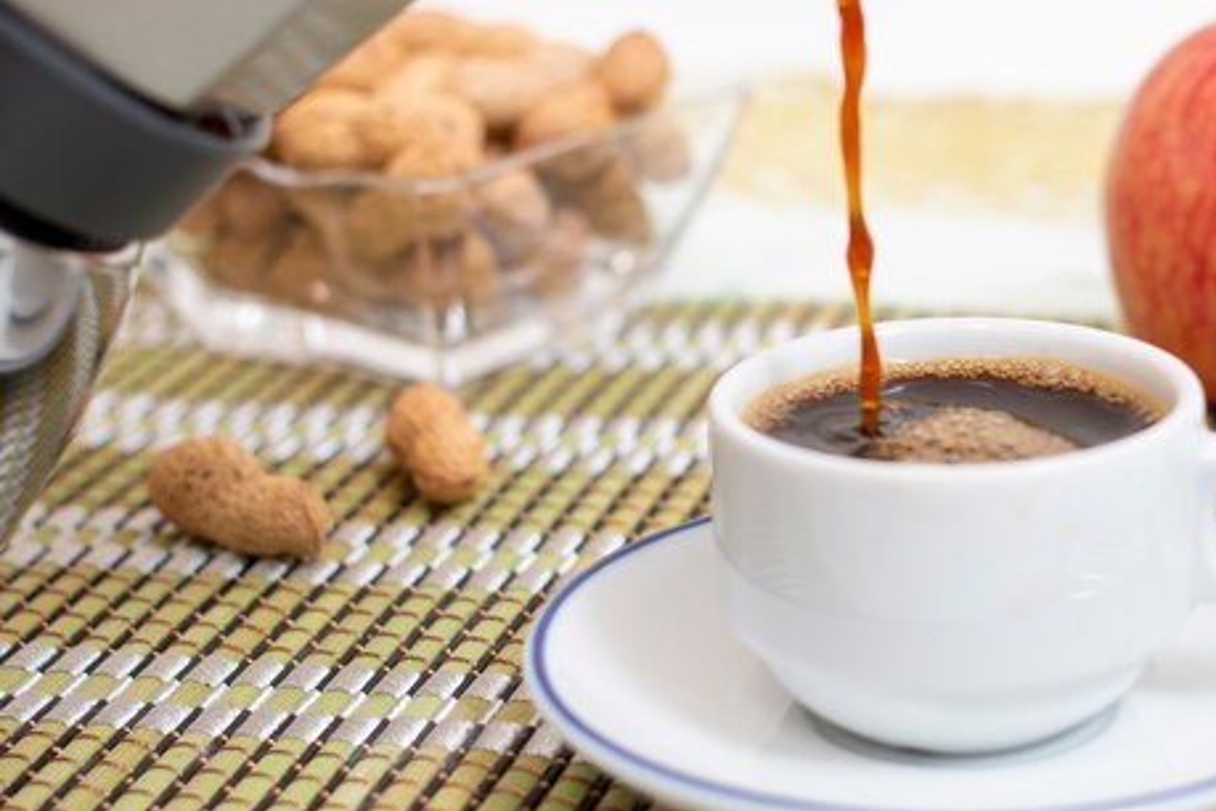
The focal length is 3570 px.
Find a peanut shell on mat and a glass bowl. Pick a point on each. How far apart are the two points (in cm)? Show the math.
Peanut shell on mat: at (237, 499), depth: about 68.8 cm
Glass bowl: at (443, 247), depth: about 80.2 cm
Difference in the image plane: about 6.0 cm
Depth difference = 80.2 - 68.8 = 11.4 cm
Straight-line distance = sqrt(difference in the image plane^2 + depth difference^2) = sqrt(6.0^2 + 11.4^2) = 12.9 cm
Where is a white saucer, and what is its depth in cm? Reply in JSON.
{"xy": [947, 809], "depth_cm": 56.1}
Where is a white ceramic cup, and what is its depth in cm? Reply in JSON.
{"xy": [989, 547], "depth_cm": 55.5}
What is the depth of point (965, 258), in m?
0.898
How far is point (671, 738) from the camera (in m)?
0.584
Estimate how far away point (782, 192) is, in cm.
96.2
